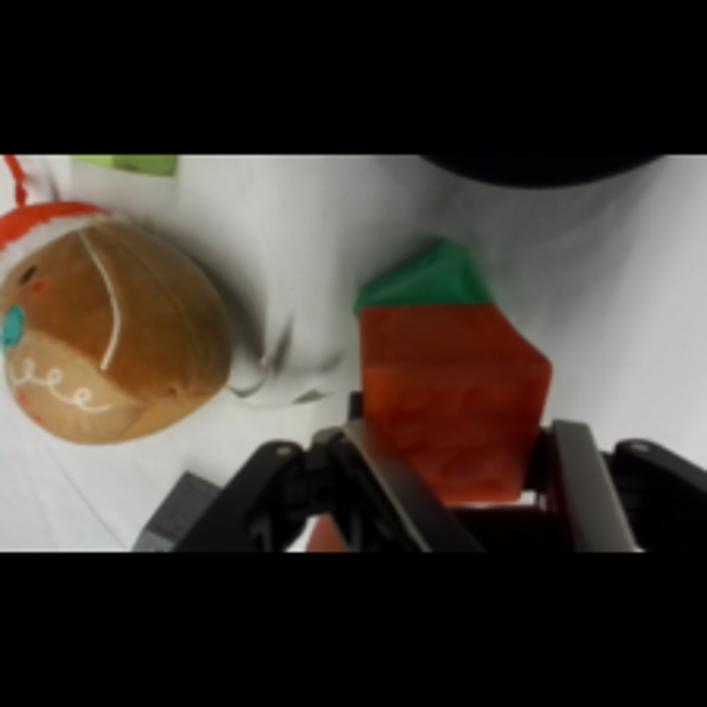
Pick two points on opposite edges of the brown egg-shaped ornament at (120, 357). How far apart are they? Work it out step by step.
Actual size ≈ 8.7 cm
Opposite edges: (79, 232), (145, 433)
Apparent size = √((145 - 79)² + (433 - 232)²) = 212 px
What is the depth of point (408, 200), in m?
0.195
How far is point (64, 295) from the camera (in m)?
0.141
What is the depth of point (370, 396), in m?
0.114
